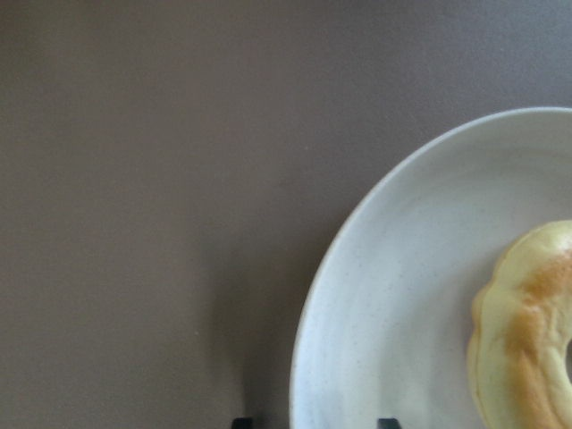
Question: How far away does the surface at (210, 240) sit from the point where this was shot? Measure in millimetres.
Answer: 158 mm.

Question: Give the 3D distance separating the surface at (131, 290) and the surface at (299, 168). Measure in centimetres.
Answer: 7.8 cm.

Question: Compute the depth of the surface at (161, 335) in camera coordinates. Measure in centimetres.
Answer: 15.4 cm.

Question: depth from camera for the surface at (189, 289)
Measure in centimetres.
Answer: 15.6 cm.

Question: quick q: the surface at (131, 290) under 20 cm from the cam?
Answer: Yes.

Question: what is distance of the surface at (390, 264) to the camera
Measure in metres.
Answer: 0.165 m.

